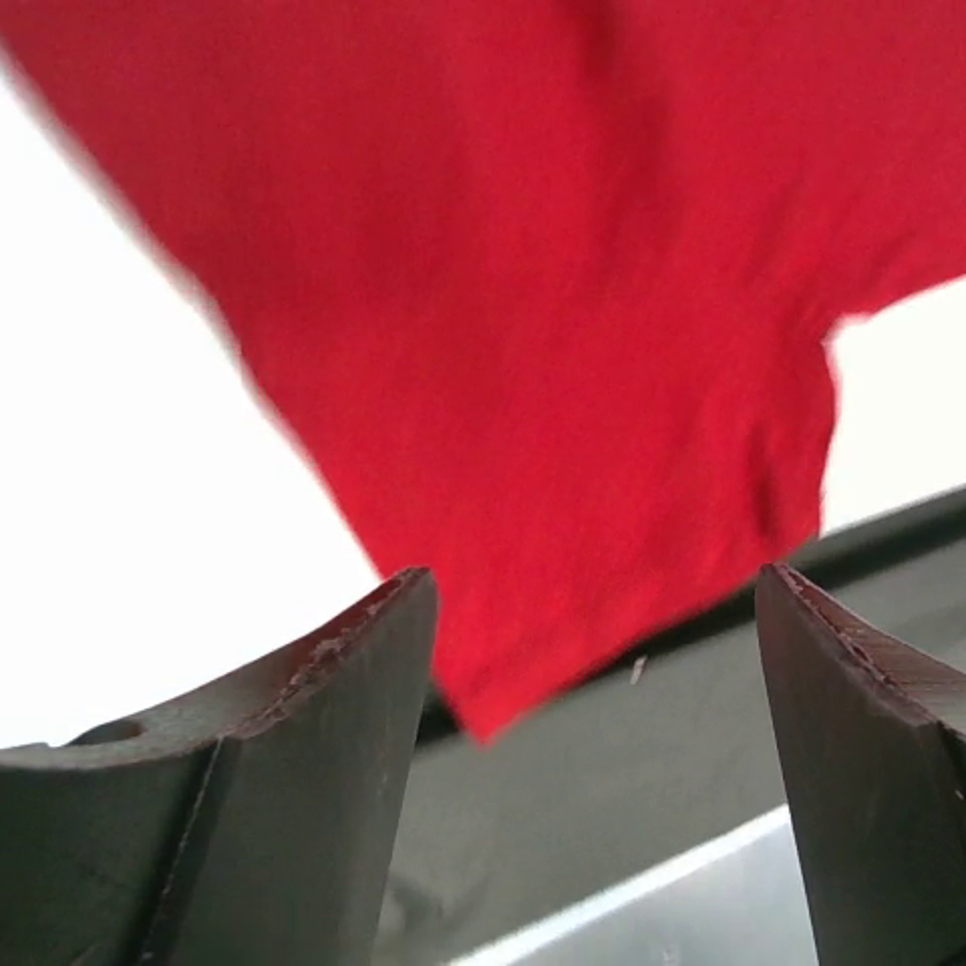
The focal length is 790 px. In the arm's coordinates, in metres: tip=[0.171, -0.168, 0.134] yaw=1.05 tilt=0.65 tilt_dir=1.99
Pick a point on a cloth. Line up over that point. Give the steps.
Cloth: at (530, 252)
Going straight down, the gripper lands at: (429, 408)
Error right in the picture ≈ 0.038 m
Error up in the picture ≈ 0.048 m
Picture right, in the arm's axes = (cos(yaw), sin(yaw)) = (cos(1.05), sin(1.05)) = (0.498, 0.867)
Picture up, in the arm's axes = (-sin(yaw), cos(yaw)) = (-0.867, 0.498)
Move = error right · picture right + error up · picture up = 0.038 · (0.498, 0.867) + 0.048 · (-0.867, 0.498) = (-0.023, 0.057) m
New position = tip + move = (0.171, -0.168) + (-0.023, 0.057) = (0.148, -0.111) m
Distance to move = √((-0.023)² + 0.057²) = 0.061 m
Lined up before the move (within 0.02 m)? 0.061 ≥ 0.02, so no
